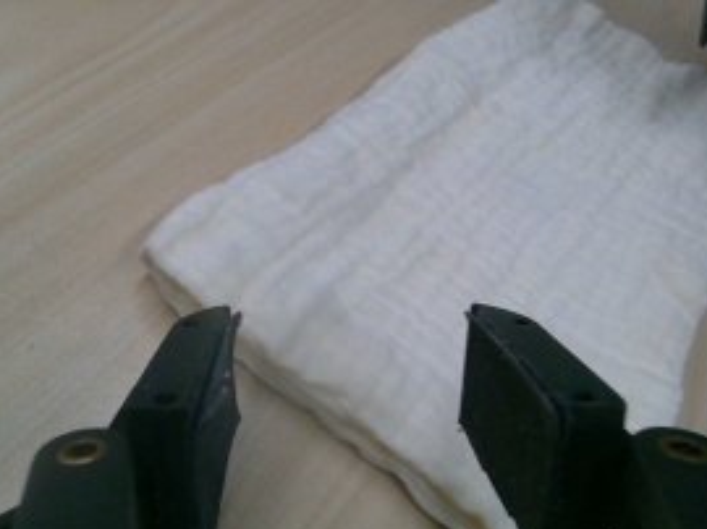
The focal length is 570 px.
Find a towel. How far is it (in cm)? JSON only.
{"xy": [504, 263], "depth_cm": 17.7}
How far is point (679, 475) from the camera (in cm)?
6.2
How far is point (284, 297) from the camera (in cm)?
14.1
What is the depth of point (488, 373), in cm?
9.1
